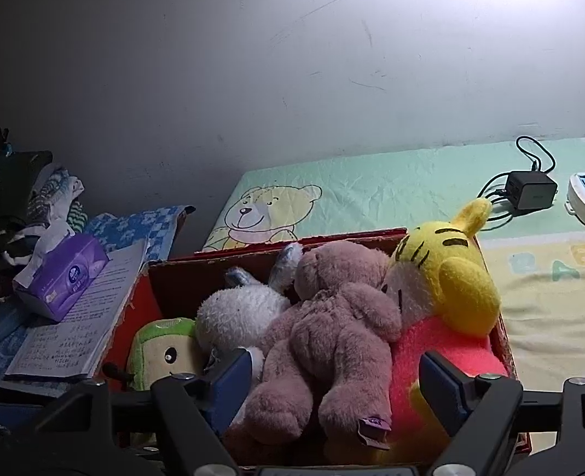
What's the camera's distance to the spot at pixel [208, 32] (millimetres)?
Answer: 637 millimetres.
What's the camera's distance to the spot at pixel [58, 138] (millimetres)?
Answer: 807 millimetres.
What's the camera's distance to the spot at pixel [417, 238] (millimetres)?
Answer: 265 millimetres.
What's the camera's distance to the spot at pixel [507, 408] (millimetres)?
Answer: 72 millimetres.
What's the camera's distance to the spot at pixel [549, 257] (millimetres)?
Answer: 424 millimetres.
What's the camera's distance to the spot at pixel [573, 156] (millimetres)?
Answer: 578 millimetres.
